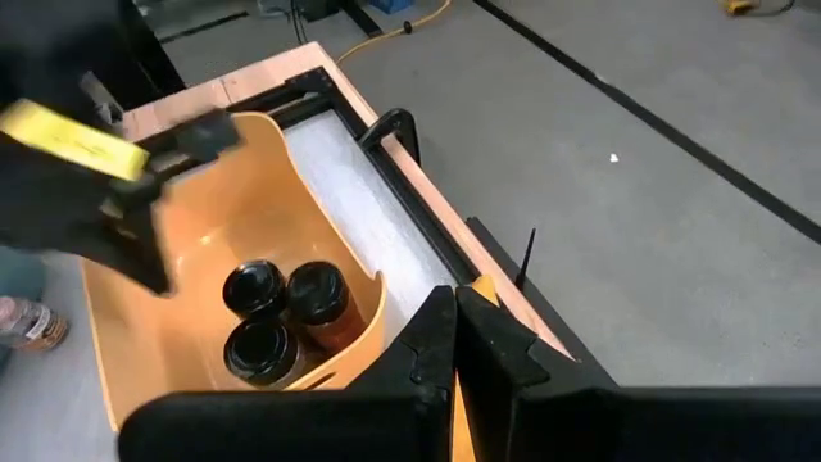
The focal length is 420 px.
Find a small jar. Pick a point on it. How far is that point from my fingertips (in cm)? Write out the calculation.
Where the fingertips would meet: at (460, 302), depth ≈ 10.9 cm
Small jar: at (321, 300), depth ≈ 29.2 cm
Forward = object depth − fingertip depth = 29.2 − 10.9 = 18.3 cm
Right of the fingertips ≈ -8.0 cm
Down from the fingertips ≈ 3.0 cm
Straight-line distance = √(forward² + right² + down²) = √(18.3² + (-8.0)² + 3.0²) = 20.2 cm
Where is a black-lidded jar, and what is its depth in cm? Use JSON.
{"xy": [263, 353], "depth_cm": 27.2}
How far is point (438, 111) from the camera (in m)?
1.87
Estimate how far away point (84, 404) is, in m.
0.37
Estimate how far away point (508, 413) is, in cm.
6.2
